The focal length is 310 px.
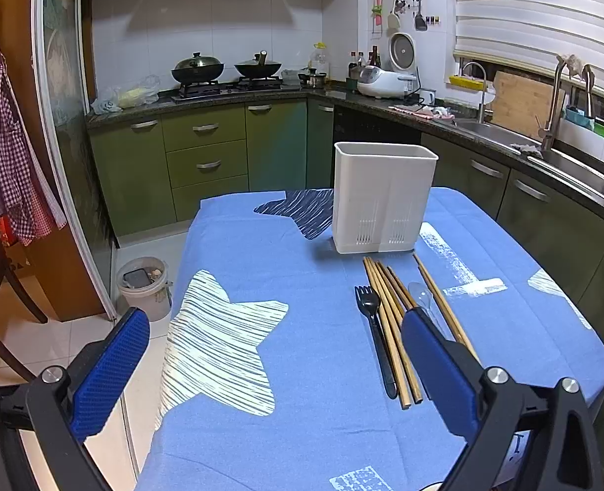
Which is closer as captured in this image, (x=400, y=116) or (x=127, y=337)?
(x=127, y=337)

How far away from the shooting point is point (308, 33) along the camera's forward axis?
1.97m

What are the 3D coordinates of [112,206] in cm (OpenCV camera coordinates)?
(-107.4, -21.2, 148.5)

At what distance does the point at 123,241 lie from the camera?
163.6 cm

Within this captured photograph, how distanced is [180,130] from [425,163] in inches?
56.38

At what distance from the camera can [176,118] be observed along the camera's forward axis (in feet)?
4.62

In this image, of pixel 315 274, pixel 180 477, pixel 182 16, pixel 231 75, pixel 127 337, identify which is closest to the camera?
pixel 127 337

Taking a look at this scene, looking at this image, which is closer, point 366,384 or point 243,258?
point 366,384

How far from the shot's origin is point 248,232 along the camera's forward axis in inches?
20.27

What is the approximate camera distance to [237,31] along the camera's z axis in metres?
1.73

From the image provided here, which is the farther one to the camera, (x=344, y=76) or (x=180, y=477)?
(x=344, y=76)

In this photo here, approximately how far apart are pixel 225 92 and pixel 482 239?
158.9 centimetres

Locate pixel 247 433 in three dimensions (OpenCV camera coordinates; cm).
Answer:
(-4.5, 17.1, 23.5)

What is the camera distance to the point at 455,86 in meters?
1.35

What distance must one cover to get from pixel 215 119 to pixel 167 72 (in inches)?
25.30

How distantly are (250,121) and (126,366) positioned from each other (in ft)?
5.63

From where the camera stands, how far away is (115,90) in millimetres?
1358

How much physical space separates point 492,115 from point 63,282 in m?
2.11

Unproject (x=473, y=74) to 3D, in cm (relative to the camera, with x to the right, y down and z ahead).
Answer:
(98.6, -92.3, 130.5)

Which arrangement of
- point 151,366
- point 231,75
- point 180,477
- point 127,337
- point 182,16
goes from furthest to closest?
point 231,75
point 182,16
point 151,366
point 180,477
point 127,337

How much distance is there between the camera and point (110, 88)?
1347 mm

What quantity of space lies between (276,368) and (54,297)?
1319 mm

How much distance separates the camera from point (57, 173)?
0.78m
